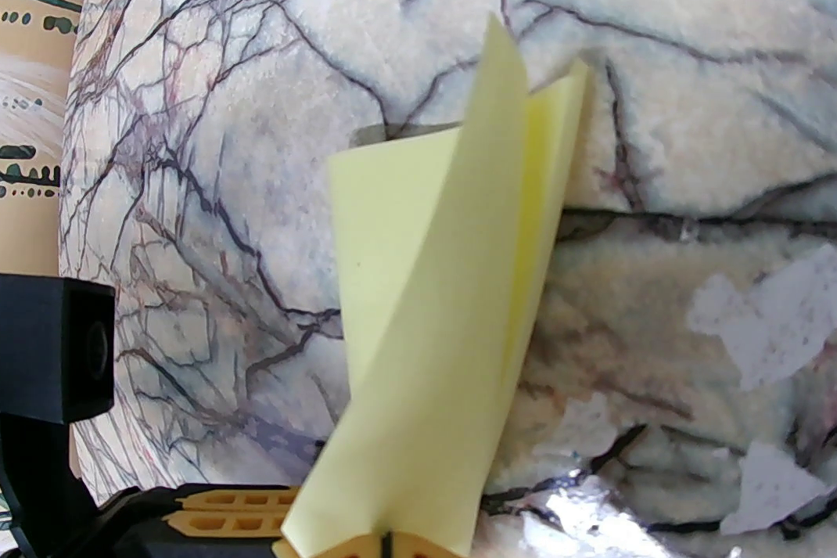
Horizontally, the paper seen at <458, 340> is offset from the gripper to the right.
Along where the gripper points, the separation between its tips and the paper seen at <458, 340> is 21 millimetres.
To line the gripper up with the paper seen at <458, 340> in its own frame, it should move 10 millimetres right and 26 millimetres up.
